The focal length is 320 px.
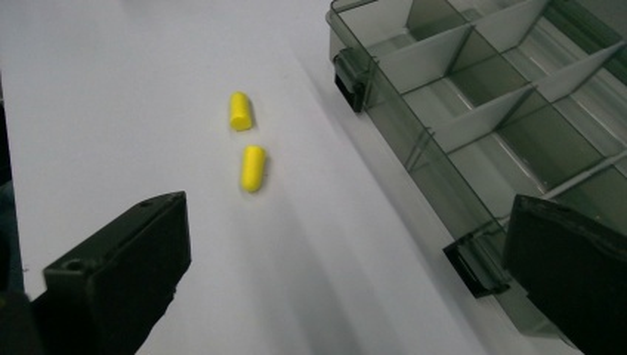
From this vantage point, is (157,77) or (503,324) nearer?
(503,324)

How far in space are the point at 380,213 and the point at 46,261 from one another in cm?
17.6

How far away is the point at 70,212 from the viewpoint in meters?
0.18

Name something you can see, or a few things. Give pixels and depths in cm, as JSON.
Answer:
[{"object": "organiser box", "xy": [502, 111], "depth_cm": 16.9}]

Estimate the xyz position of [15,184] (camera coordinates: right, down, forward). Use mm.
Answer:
(-171, 4, 184)

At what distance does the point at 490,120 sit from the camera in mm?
173

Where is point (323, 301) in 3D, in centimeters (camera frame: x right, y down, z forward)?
(0.5, 6.0, 15.6)

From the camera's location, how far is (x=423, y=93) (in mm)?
206

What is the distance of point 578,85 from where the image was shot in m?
0.20

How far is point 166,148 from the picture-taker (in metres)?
0.19

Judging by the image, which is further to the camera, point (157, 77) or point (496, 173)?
point (157, 77)

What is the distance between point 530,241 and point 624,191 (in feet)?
0.34

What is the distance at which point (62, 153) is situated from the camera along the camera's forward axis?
19.2 centimetres

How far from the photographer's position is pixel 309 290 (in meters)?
0.16

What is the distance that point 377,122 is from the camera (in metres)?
0.19

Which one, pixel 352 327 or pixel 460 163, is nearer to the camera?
pixel 352 327

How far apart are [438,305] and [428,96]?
0.12 meters

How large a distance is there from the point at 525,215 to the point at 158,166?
0.591 ft
